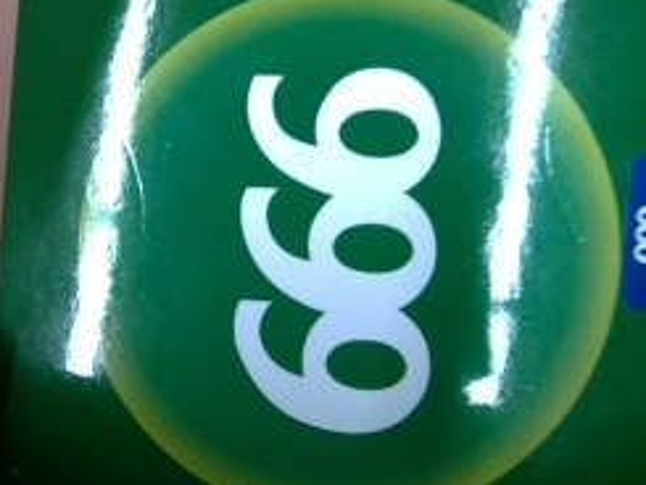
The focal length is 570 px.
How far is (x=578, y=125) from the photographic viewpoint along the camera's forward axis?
64 mm

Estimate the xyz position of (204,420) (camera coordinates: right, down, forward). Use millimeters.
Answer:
(-13, 20, 62)

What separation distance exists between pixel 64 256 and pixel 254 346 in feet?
0.08

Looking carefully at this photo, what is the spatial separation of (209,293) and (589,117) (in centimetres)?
4.5

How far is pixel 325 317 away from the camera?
0.206 feet

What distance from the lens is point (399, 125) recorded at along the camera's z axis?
0.208 ft

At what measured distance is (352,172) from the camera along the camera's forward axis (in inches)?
2.49

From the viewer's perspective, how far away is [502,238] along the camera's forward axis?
63 mm

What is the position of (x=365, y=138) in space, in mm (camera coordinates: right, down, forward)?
(4, -11, 63)

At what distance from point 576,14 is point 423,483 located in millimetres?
53

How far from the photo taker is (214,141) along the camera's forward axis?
6.3 centimetres

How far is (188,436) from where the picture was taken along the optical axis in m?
0.06

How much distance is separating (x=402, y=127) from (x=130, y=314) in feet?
0.12

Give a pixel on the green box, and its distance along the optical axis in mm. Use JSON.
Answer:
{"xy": [370, 267], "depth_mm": 63}

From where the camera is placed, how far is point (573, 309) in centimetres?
6.3
